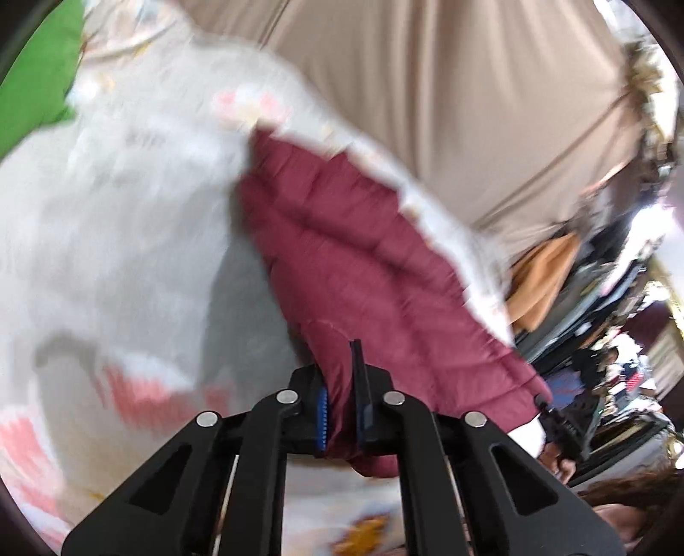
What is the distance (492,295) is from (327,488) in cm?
92.7

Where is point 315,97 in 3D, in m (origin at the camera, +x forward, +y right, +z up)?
(0.586, -0.073, 0.484)

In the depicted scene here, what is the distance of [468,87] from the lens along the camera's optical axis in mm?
505

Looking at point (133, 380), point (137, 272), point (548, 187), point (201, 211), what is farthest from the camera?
point (548, 187)

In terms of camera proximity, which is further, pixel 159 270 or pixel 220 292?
pixel 220 292

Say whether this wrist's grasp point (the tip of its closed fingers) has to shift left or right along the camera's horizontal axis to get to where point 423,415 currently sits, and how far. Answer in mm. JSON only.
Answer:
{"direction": "right", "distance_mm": 24}

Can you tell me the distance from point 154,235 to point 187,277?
5.4 centimetres

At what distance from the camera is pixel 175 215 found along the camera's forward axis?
223mm

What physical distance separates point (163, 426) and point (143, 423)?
0.56 inches

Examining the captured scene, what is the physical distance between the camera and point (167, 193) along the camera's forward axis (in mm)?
229

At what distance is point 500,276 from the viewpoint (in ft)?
3.090

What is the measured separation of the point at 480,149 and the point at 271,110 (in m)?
0.614

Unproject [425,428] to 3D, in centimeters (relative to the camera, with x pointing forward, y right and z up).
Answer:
(6.1, 2.3, -4.1)

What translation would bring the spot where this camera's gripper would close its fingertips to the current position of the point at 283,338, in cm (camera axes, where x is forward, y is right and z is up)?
(10.4, -5.4, -2.0)

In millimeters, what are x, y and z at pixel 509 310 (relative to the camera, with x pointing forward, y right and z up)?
(957, 706, -135)

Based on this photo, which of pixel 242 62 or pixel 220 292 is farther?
pixel 242 62

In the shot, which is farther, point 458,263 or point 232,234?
point 458,263

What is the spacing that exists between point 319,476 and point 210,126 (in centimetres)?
49.3

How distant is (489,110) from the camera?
0.553 meters

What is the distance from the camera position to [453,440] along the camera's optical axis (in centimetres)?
6.3

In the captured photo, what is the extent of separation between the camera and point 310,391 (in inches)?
3.34

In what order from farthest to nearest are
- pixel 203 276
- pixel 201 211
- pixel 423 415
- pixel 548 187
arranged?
pixel 548 187
pixel 201 211
pixel 203 276
pixel 423 415

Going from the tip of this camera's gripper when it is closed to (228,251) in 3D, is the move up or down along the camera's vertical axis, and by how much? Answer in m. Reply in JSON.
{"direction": "up", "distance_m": 0.062}

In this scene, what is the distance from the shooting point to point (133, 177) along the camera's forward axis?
20.1cm

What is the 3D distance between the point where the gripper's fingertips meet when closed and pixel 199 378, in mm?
113

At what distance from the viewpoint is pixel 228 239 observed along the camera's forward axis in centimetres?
25.8

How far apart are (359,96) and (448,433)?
73.3 centimetres
